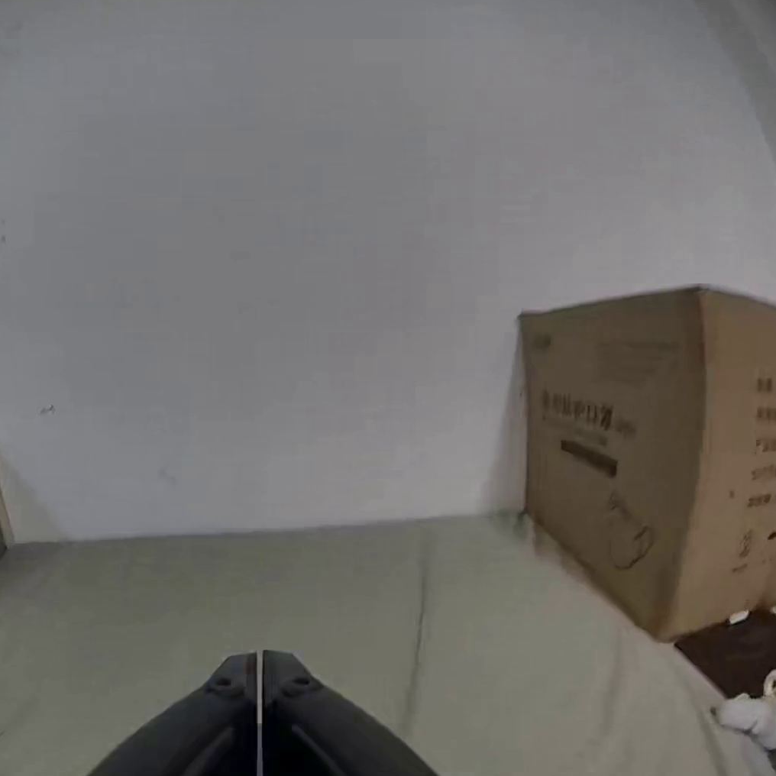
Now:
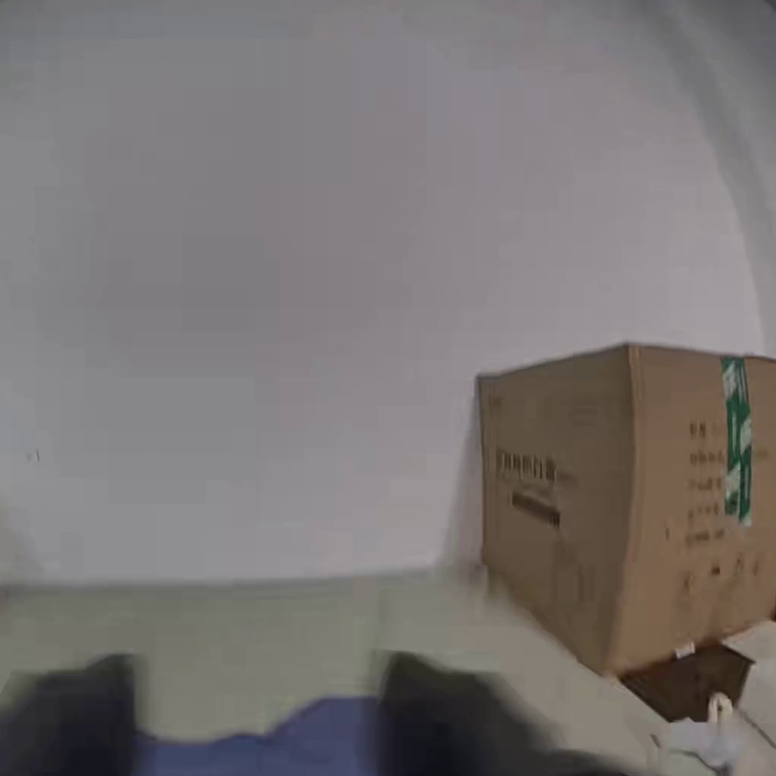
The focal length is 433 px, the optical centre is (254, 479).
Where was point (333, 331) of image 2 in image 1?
[366, 262]
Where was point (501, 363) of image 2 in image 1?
[547, 302]
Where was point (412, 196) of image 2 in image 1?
[445, 121]
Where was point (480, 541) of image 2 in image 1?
[522, 488]
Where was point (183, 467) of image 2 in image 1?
[209, 411]
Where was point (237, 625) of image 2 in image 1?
[272, 581]
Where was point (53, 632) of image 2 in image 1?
[79, 594]
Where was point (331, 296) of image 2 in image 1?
[362, 225]
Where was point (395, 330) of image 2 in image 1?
[433, 261]
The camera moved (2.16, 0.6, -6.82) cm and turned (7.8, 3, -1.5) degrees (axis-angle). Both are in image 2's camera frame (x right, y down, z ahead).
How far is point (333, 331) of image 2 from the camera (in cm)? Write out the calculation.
In image 1: (366, 262)
Lens distortion: too large to triangulate
Depth ≈ 104.5 cm
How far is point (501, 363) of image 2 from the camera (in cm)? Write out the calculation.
In image 1: (547, 302)
Lens distortion: too large to triangulate
Depth ≈ 100.0 cm
